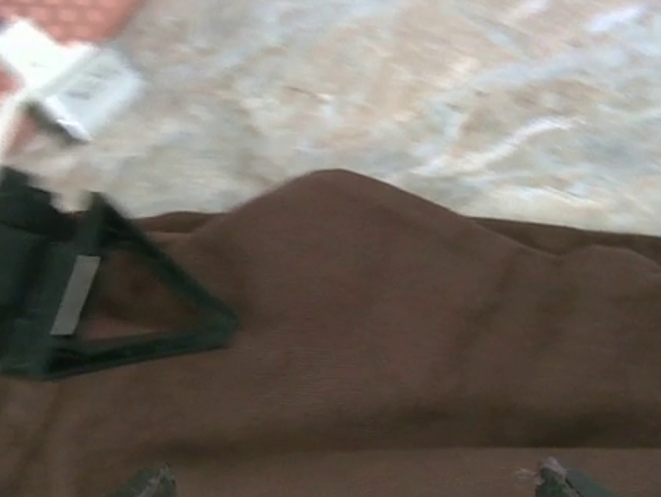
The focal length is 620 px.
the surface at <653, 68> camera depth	327 mm
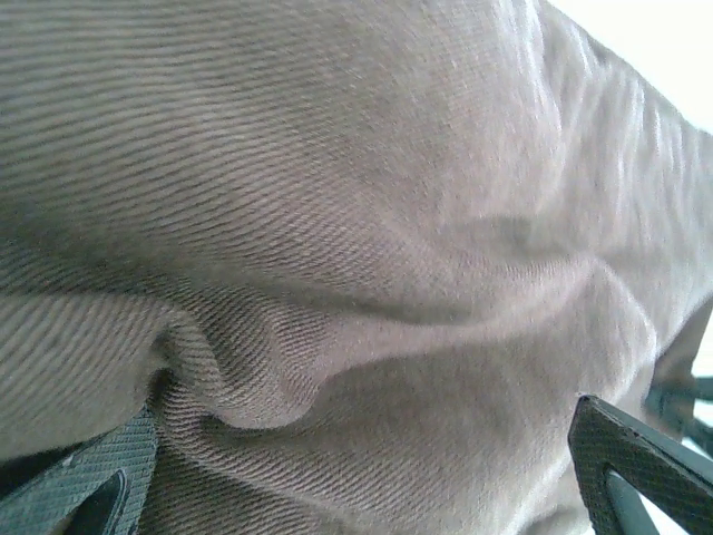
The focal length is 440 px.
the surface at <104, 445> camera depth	77 mm
